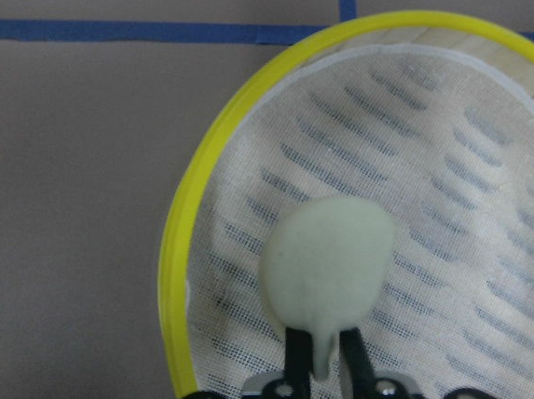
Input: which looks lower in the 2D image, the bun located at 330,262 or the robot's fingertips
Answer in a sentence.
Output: The robot's fingertips are lower in the 2D image.
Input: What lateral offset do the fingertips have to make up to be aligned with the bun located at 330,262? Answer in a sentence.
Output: That's 0.3 cm right.
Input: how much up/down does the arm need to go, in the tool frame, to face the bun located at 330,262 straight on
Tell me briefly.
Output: Should be 3.3 cm up.
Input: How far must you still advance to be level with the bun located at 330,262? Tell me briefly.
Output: Around 0.7 cm forward.
